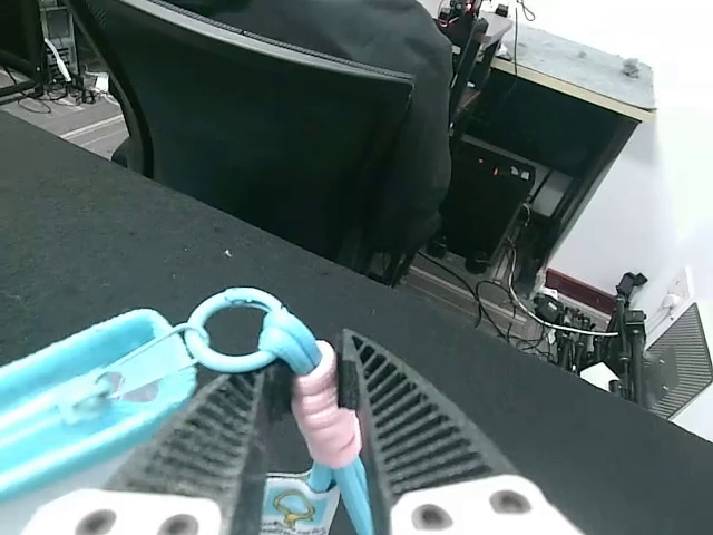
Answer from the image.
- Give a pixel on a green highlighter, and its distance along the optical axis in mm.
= not in frame
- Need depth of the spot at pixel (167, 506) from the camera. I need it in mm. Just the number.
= 74
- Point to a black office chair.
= (280, 134)
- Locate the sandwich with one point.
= not in view
